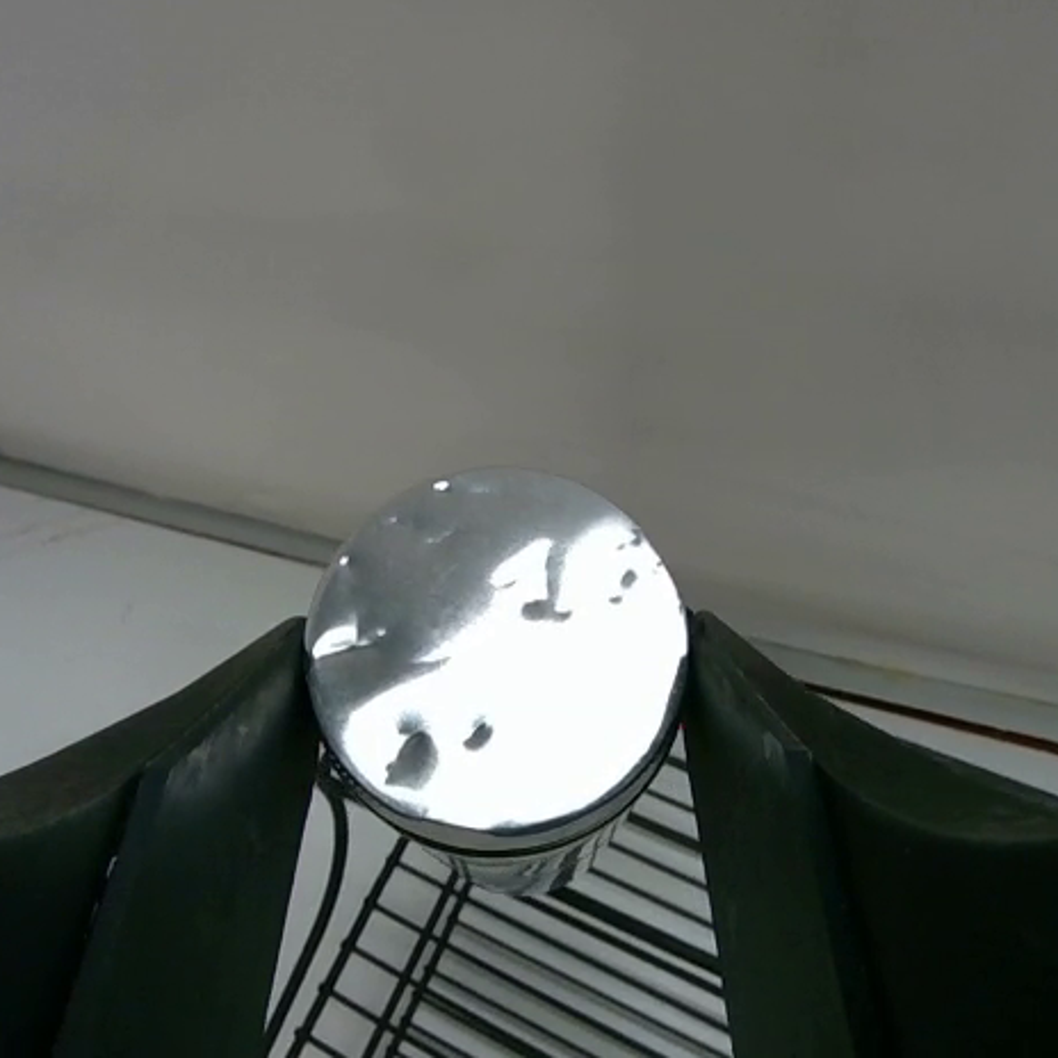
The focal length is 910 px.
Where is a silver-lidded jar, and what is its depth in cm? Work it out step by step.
Location: (498, 635)
Endpoints: (383, 818), (611, 505)
Apparent size = sqrt((611 - 383)**2 + (818 - 505)**2) = 387 px
True size ~ 5.7 cm
Distance = focal length * true size / apparent size = 910 * 5.7 / 387 = 13.4 cm
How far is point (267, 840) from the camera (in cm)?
11.7
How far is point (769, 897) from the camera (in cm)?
9.7
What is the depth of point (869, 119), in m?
0.26
